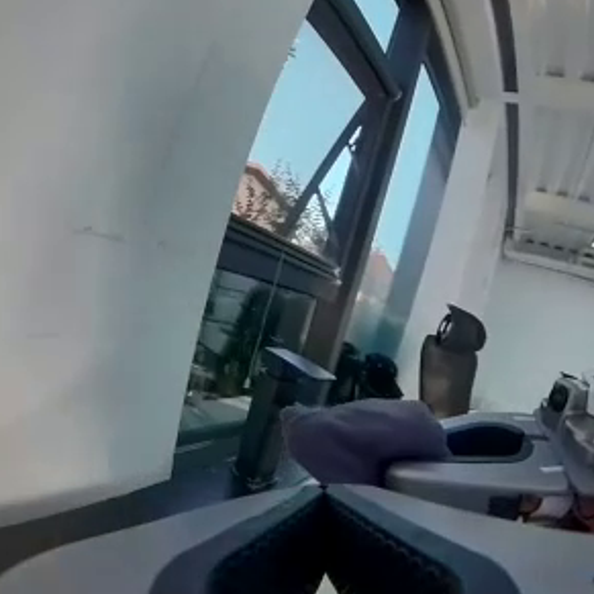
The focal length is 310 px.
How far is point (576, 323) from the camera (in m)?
3.571
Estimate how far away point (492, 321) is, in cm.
422.5
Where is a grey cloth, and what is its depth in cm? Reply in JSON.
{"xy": [345, 441], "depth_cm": 16.8}
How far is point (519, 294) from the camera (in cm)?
409.4
